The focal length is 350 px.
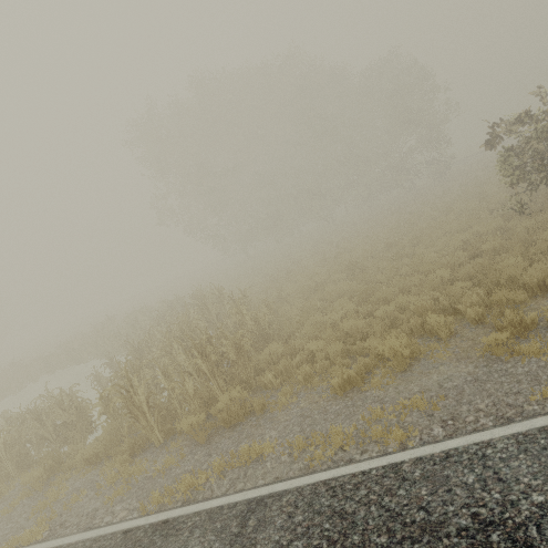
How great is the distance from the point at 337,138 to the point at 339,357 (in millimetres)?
29777

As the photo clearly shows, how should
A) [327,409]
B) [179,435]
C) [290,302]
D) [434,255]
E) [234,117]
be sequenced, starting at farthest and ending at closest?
1. [234,117]
2. [290,302]
3. [434,255]
4. [179,435]
5. [327,409]

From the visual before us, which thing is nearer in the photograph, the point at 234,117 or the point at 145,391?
the point at 145,391

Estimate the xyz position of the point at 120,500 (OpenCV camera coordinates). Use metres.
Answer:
(-2.81, 4.16, 6.22)

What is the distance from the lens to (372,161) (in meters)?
32.7

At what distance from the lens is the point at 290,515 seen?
4137mm

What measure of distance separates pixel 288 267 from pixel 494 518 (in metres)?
19.1

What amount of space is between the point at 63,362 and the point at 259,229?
64.7ft

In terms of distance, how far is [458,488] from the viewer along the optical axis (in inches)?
141

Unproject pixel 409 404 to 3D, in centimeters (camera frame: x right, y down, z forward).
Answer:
(212, 206, 542)

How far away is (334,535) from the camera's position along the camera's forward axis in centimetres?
362

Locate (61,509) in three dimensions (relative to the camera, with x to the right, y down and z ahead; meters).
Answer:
(-4.22, 4.69, 6.75)

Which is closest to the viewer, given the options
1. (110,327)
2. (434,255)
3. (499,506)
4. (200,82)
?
(499,506)

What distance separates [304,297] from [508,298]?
26.5 feet

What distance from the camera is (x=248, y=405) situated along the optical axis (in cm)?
717

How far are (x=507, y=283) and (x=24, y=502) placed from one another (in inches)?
468

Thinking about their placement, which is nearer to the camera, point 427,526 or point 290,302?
point 427,526

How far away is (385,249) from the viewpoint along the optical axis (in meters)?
16.5

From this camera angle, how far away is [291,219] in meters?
34.2

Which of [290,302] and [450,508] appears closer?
[450,508]

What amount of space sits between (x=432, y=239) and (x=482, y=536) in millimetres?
12477
